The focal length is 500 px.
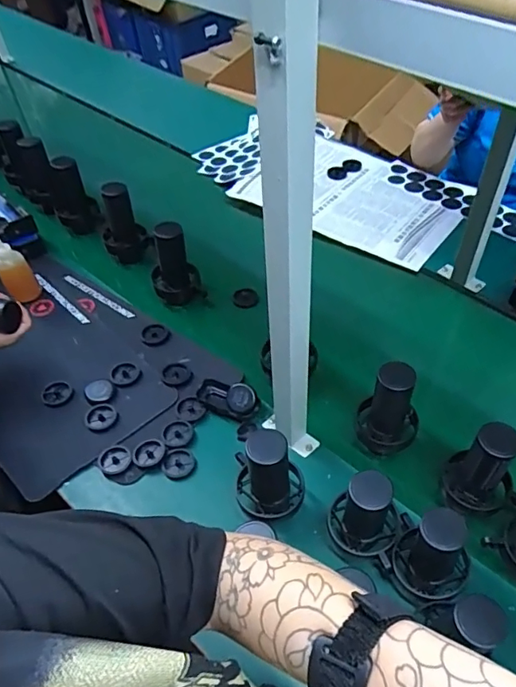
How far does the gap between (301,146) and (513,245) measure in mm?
881

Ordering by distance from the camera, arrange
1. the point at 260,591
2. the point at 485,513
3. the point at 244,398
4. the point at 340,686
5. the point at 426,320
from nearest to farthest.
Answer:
1. the point at 340,686
2. the point at 260,591
3. the point at 485,513
4. the point at 244,398
5. the point at 426,320

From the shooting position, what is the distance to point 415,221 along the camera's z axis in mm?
1254

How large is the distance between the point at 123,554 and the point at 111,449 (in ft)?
1.887

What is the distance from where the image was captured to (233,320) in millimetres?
1084

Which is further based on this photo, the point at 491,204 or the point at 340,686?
the point at 491,204

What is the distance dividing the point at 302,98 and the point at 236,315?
64.6 cm

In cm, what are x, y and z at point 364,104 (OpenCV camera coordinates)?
(36.0, -76.4, 177.6)

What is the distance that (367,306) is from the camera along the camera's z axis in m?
1.215

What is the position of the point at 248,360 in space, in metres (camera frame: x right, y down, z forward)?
(-0.016, 0.046, 1.042)

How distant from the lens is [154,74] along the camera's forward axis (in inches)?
86.71

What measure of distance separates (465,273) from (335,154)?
2.012 feet

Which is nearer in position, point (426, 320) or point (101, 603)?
point (101, 603)

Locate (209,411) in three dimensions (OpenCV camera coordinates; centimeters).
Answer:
(-8.2, 12.7, 85.9)

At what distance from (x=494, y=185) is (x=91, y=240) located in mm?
880

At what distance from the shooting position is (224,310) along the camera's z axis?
1.097 metres

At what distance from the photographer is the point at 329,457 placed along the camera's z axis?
79.0cm

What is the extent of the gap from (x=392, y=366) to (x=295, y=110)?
0.364 m

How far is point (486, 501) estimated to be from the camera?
663mm

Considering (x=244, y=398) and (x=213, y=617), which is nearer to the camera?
(x=213, y=617)

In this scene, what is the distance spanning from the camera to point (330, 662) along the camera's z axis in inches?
9.20

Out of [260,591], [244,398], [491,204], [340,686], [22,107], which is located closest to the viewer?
[340,686]

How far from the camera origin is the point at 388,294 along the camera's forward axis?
1.176 m
